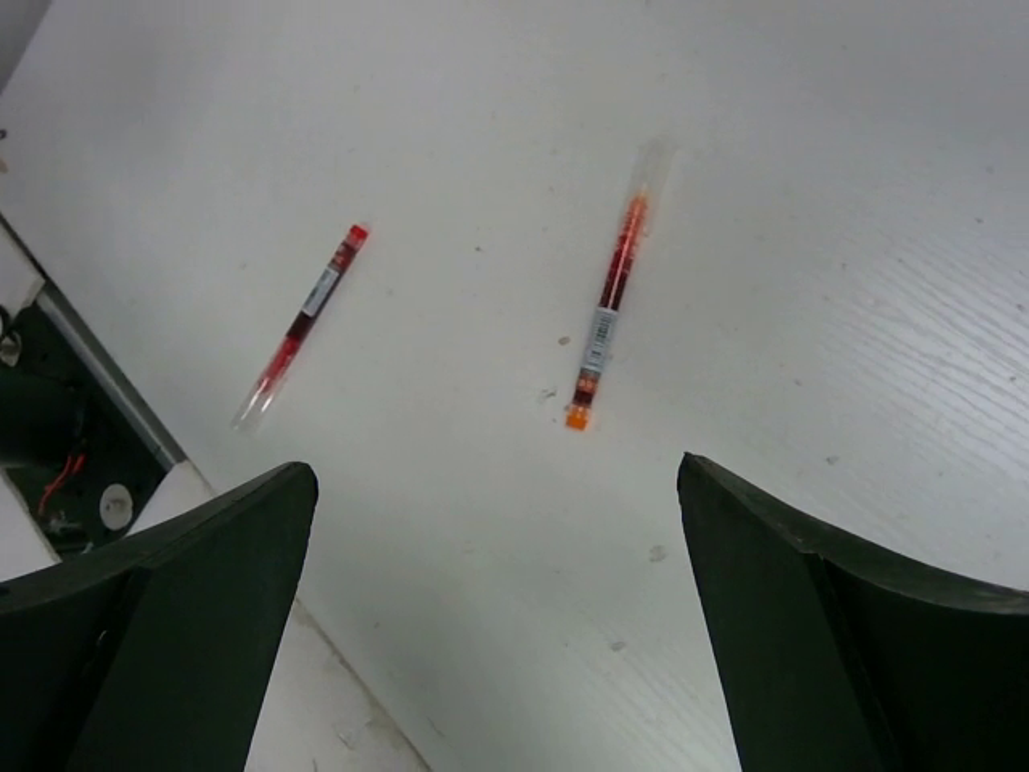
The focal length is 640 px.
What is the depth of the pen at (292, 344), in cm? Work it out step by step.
True size: about 14.3 cm
Edge pixels: (241, 429), (364, 227)
Size in the image = sqrt((364 - 241)^2 + (429 - 227)^2) = 237 px
Depth = focal length * true size / size in the image = 640 * 14.3 / 237 = 38.6 cm
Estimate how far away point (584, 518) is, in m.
0.298
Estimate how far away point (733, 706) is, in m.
0.113
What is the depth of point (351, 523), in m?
0.346
